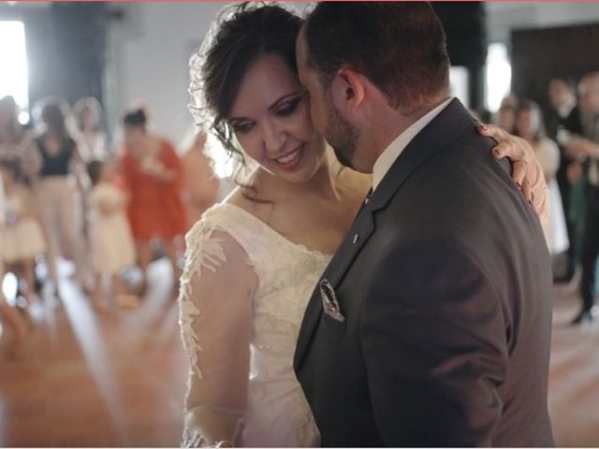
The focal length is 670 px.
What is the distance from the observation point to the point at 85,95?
5.66 metres

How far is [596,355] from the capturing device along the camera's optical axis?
2.84m

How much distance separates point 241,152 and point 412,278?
0.57 m

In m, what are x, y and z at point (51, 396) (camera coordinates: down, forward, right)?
(0.70, 2.77, -1.02)

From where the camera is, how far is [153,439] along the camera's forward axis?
90.8 inches

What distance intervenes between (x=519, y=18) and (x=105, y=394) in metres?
4.15

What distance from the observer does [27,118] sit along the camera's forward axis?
4945mm

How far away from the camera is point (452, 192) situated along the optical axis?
0.72 metres

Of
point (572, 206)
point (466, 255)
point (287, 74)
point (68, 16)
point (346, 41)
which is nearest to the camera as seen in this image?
point (466, 255)

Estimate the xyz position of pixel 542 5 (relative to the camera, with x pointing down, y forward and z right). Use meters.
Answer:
(-1.61, 4.94, 1.78)

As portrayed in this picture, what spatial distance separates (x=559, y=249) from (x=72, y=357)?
230cm

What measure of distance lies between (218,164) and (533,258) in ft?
2.19

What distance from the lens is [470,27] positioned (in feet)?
13.8

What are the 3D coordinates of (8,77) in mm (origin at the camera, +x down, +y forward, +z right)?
(-977, 4473, -1926)

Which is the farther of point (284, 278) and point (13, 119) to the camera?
point (13, 119)

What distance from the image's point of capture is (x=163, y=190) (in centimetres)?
412

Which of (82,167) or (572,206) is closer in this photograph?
(572,206)

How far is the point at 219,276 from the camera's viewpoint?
3.44ft

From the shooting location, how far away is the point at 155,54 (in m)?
6.30

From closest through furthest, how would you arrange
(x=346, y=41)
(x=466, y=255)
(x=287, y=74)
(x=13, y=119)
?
(x=466, y=255) < (x=346, y=41) < (x=287, y=74) < (x=13, y=119)

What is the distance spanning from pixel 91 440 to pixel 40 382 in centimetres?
71

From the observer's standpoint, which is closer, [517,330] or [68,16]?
[517,330]

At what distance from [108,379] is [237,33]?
2.27m
